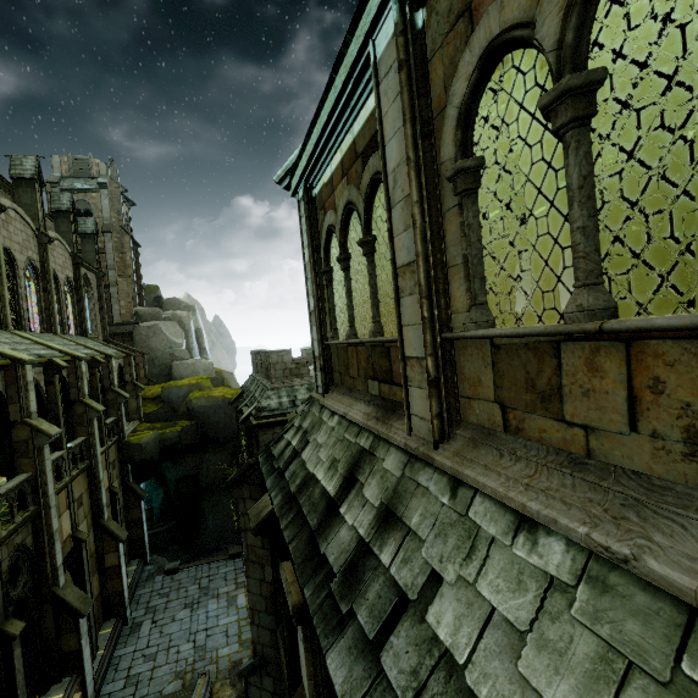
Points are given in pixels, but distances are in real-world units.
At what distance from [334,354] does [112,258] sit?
40322 millimetres

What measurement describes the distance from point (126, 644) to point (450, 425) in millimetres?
23858

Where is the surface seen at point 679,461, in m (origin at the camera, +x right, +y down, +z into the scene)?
(1.45, 0.50, 1.75)

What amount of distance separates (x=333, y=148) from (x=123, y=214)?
143 feet

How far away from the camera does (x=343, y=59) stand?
4.27 meters

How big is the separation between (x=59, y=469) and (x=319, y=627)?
1884 cm

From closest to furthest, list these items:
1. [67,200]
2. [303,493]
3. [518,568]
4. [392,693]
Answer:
1. [518,568]
2. [392,693]
3. [303,493]
4. [67,200]

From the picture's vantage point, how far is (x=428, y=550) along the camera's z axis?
2.82m

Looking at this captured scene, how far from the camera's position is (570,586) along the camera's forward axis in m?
1.90

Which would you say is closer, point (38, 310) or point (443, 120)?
point (443, 120)

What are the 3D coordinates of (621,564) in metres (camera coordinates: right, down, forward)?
(1.22, 0.96, 1.78)

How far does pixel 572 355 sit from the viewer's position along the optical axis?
2207 millimetres

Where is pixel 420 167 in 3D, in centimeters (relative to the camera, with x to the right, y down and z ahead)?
(61, -155, 334)

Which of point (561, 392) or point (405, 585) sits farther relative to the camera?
point (405, 585)

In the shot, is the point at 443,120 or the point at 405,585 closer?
the point at 405,585

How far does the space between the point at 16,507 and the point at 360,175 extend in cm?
1572

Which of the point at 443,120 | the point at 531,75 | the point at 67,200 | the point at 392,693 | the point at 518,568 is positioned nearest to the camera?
the point at 518,568

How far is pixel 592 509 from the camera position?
6.63 feet

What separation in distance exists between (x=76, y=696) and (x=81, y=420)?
11181mm

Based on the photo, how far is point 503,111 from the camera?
2.89 metres

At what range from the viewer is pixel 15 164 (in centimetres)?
2370

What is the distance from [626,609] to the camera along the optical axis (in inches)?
65.8

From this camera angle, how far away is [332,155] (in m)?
5.66
